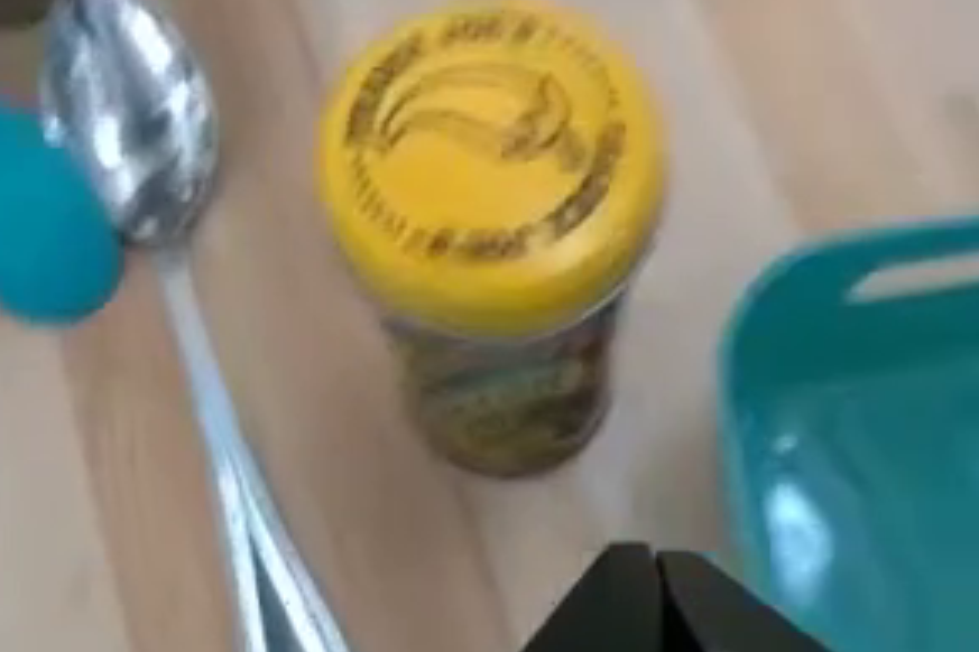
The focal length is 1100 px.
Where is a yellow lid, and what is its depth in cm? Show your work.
Pixel: (492, 152)
Edge pixels: (321, 169), (664, 169)
Apparent size = 664 - 321 = 343 px
True size ≈ 4.7 cm
Distance from the camera = focal length × true size / apparent size = 1100 × 4.7 / 343 = 15.1 cm
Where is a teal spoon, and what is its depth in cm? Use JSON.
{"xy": [21, 216], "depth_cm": 25.1}
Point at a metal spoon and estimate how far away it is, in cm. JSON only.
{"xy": [126, 89], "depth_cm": 25.2}
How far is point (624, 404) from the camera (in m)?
0.25
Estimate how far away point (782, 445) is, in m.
0.25
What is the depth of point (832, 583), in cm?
24.2
